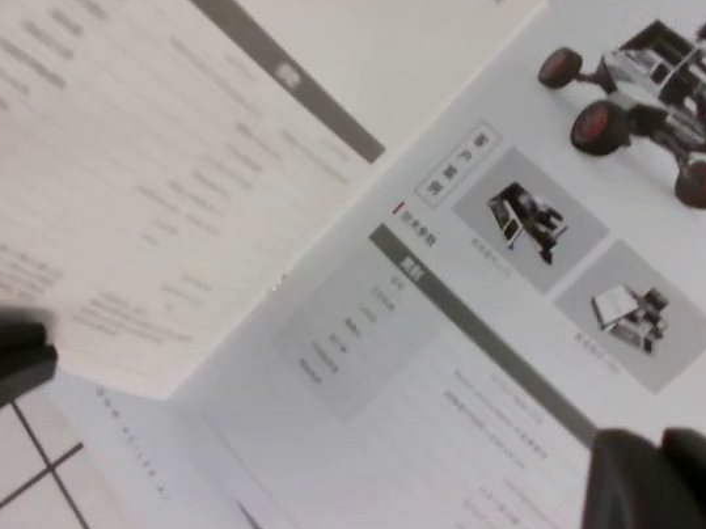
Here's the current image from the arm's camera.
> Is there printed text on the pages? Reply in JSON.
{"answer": "yes"}
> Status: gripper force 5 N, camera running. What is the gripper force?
The gripper force is 5 N.
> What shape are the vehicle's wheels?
Round
> Camera-to-point <411, 214> range? Roughly is fine. Reply in plain English.
It's roughly 29cm from the lens.
> Kindly provide the distance between point <337, 503> and point <672, 236>. Roughly is fine. Reply in plain English.
~15cm
> Does the book near <504, 274> fall at a range of less than 20cm from the camera?
No
> What distance separates the spot near <152, 469> from the camera? Roughly is fine. Reply in plain English.
Somewhere near 32cm.
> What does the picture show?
An open printed booklet with text, tables and pictures of a wheeled robot-like vehicle and other machine parts, with dark gripper parts at the edges.
